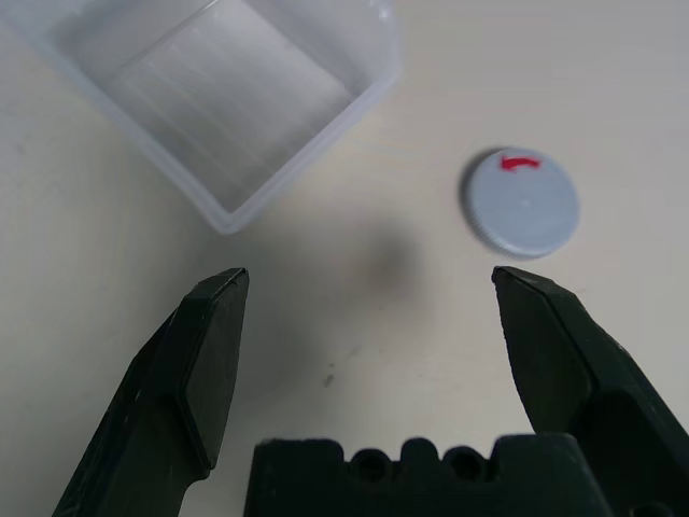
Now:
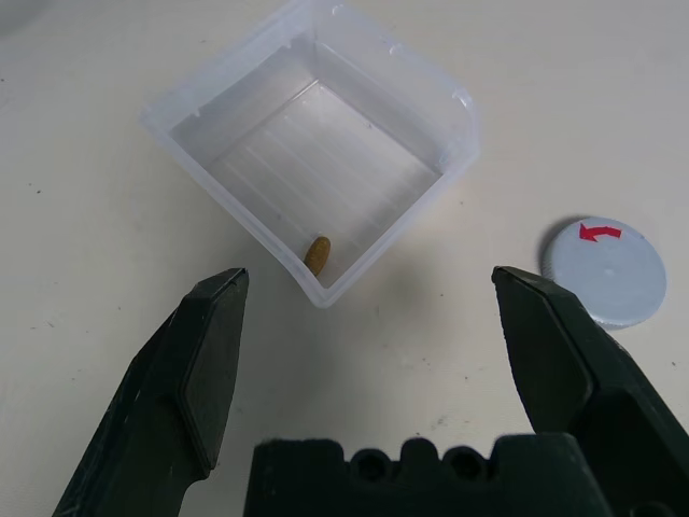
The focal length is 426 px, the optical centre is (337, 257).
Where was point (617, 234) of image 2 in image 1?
[536, 165]
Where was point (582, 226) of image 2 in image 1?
[503, 157]
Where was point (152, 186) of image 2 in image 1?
[37, 102]
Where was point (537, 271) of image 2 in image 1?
[456, 201]
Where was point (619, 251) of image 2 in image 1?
[537, 181]
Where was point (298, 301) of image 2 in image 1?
[203, 228]
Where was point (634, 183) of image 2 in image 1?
[557, 115]
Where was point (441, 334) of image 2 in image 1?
[355, 263]
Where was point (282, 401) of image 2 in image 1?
hidden
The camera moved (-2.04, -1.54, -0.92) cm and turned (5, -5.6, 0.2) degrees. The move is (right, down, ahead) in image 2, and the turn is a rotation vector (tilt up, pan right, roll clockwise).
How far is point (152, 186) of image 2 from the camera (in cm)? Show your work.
Same point in image 1: (37, 102)
Lens distortion: small
Corrected for the turn = (37, 102) rotated by (-5, 5.6, -0.2) degrees = (102, 152)
Parallax in x = 102 - 152 = -50 px
Pixels from centre = 102 - 337 = -235 px
Depth = (focal length · move right - pixels from centre · move ahead) / parallax = (426 · (-2.04) - (-235) · (-0.92)) / (-50) = (-869.04 - 216.2) / (-50) = -1085.24 / (-50) = 21.7 cm
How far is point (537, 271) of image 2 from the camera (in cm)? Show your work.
Same point in image 1: (456, 201)
Lens distortion: small
Corrected for the turn = (456, 201) rotated by (-5, 5.6, -0.2) degrees = (501, 237)
Parallax in x = 501 - 537 = -36 px
Pixels from centre = 501 - 337 = 164 px
Depth = (focal length · move right - pixels from centre · move ahead) / parallax = (426 · (-2.04) - 164 · (-0.92)) / (-36) = (-869.04 - (-150.88)) / (-36) = -718.16 / (-36) = 19.9 cm
